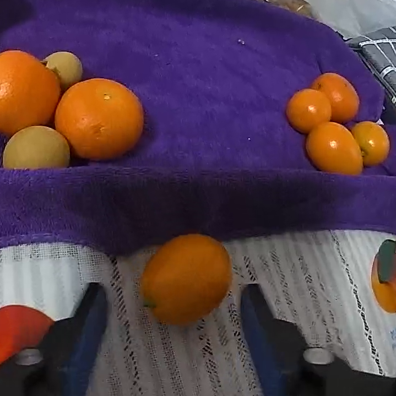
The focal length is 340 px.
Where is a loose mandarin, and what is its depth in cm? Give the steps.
Position in the image: (186, 279)
Edge pixels: (149, 308), (225, 247)
Size in pixels = sqrt((225 - 149)^2 + (308 - 247)^2) = 97 px
Actual size: about 3.5 cm
Distance = focal length * actual size / size in pixels = 340 * 3.5 / 97 = 12.3 cm
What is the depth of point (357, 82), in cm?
26.5
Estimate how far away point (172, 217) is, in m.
0.13
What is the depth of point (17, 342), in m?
0.11
